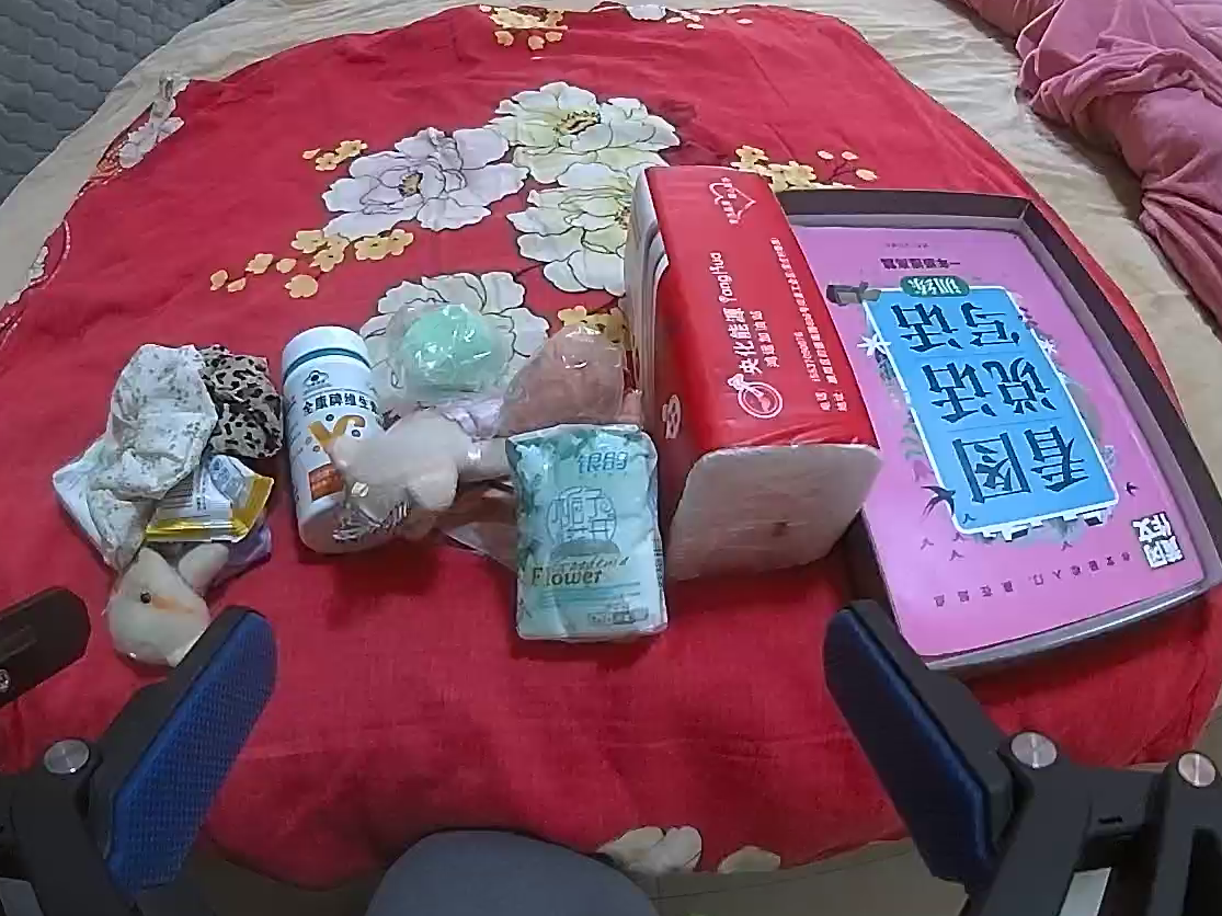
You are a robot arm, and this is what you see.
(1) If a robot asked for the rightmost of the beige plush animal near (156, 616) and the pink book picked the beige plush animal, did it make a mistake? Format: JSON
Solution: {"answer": "yes"}
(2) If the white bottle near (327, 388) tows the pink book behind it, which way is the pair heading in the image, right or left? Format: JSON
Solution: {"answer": "left"}
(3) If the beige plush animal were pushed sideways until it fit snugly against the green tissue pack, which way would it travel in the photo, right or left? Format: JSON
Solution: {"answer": "right"}
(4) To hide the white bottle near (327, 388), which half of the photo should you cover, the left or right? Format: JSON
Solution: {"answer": "left"}
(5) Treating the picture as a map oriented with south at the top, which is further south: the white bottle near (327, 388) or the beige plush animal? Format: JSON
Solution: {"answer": "the white bottle"}
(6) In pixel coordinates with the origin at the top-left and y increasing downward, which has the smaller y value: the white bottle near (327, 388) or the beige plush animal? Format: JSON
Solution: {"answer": "the white bottle"}
